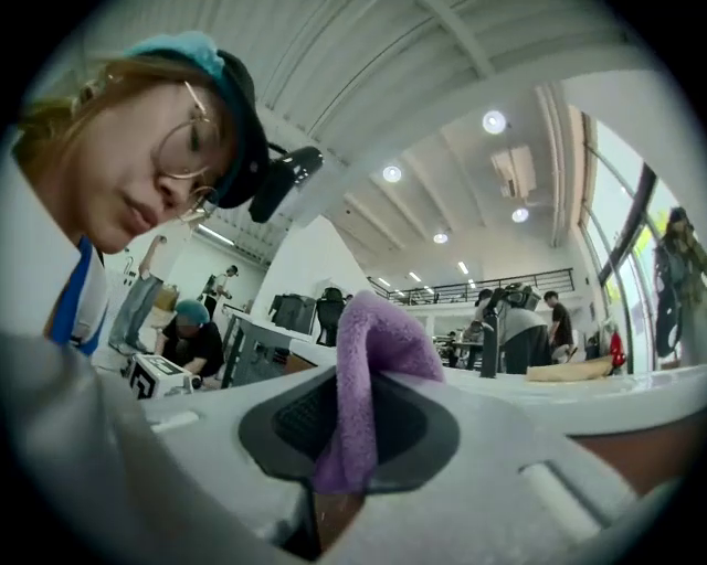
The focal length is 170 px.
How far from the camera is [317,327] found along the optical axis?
280.8cm

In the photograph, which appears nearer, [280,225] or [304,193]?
[304,193]

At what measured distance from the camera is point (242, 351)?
32.24 inches

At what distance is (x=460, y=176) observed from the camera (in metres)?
4.58

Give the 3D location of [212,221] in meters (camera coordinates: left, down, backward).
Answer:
(4.223, -1.824, -3.888)

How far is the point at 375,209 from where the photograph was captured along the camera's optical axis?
23.199ft

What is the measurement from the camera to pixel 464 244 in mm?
6595

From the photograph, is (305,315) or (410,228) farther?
(410,228)

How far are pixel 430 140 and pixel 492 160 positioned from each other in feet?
6.36

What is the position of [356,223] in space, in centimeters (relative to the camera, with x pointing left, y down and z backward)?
(-3.0, -283.0, -769.9)

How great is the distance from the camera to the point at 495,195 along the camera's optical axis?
4.49 meters

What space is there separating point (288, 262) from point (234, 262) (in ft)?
11.14

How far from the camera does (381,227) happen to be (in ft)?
25.37

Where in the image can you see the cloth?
(363,375)

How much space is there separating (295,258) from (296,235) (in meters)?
0.54

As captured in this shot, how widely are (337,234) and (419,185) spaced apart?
11.905 feet

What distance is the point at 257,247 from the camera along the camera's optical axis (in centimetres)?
488.3

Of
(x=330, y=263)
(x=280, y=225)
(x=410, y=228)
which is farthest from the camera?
(x=410, y=228)
